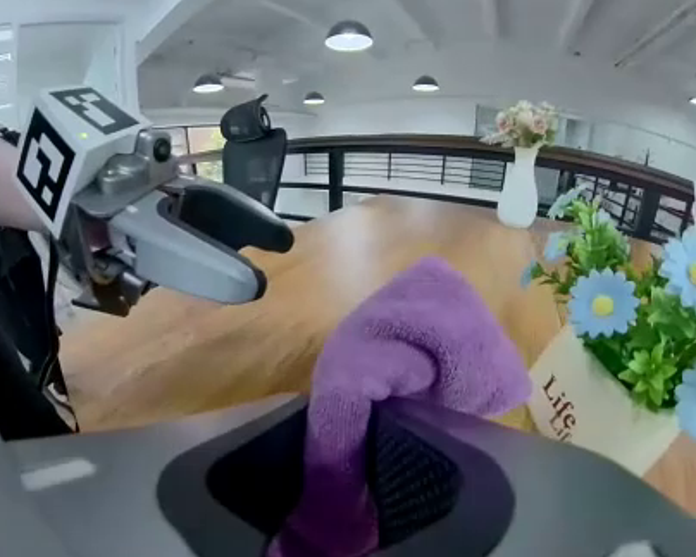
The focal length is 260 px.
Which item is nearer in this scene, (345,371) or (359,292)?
(345,371)

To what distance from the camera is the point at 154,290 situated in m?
0.353

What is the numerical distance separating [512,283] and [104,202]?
466mm

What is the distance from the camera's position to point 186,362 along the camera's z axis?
0.230 meters

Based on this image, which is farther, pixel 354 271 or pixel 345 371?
pixel 354 271

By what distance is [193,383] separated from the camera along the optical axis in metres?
0.208

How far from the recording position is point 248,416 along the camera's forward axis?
0.252 feet

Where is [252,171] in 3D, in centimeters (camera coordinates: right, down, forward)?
(-40.8, -45.4, 102.0)

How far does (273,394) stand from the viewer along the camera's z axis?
20.5 cm

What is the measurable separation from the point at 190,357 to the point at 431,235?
19.31 inches

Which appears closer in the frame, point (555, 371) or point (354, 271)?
point (555, 371)

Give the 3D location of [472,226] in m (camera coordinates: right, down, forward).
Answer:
(0.310, -0.126, 0.605)

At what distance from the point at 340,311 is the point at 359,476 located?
223 mm

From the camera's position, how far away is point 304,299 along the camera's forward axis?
0.336 meters

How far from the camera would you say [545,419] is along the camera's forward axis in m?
0.155

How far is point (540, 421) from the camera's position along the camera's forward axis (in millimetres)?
160

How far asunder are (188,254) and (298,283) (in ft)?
0.838

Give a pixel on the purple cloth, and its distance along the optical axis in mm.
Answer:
[395, 342], 97 mm
